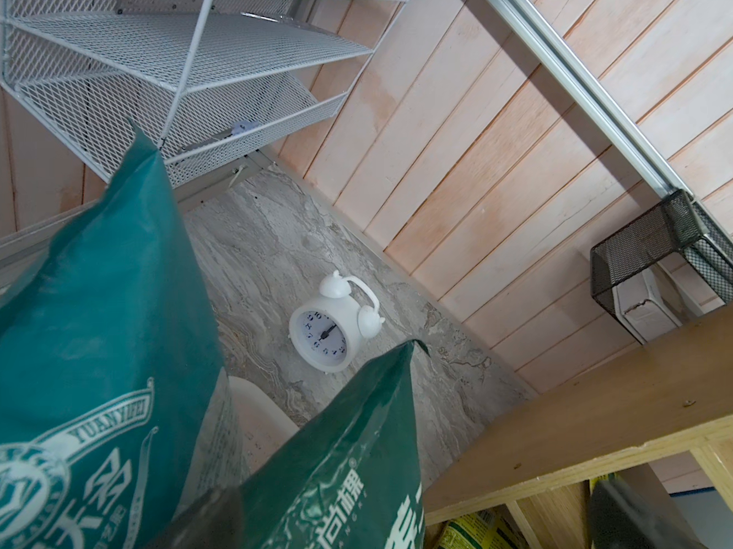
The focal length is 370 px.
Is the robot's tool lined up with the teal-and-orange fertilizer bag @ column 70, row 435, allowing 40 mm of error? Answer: nope
